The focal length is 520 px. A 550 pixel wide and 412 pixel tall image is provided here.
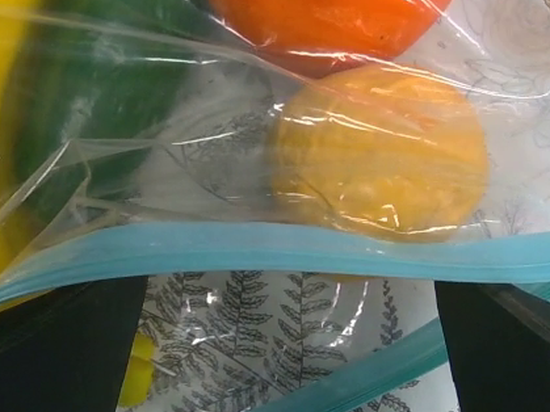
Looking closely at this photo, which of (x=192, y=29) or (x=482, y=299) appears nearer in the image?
(x=482, y=299)

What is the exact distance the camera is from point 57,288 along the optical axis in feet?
0.37

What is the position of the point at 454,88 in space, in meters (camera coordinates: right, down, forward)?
(0.059, -0.039, 0.167)

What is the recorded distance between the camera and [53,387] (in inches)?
3.77

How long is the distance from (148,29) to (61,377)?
9.9 centimetres

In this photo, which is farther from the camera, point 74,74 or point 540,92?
point 540,92

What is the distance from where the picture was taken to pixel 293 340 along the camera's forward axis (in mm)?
171

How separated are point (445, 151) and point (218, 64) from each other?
0.07 metres

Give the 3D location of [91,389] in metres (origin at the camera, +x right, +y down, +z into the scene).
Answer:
(-0.040, 0.040, 0.114)

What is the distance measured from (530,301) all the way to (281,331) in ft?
0.29

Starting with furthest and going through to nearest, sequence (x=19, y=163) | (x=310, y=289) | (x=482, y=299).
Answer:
(x=310, y=289) > (x=19, y=163) > (x=482, y=299)

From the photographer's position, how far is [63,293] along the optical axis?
0.11 meters

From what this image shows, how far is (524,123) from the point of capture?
17.4 centimetres

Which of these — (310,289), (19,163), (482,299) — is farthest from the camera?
(310,289)

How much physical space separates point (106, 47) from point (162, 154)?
34 mm

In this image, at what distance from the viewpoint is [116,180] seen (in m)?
0.16

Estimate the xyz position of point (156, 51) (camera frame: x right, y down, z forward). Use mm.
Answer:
(-35, -46, 153)

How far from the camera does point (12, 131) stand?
0.14 m

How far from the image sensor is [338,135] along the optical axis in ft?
0.50

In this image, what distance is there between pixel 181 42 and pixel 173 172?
0.04 meters

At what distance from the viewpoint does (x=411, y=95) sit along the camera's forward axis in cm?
15.8

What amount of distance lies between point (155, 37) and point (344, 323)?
0.353ft
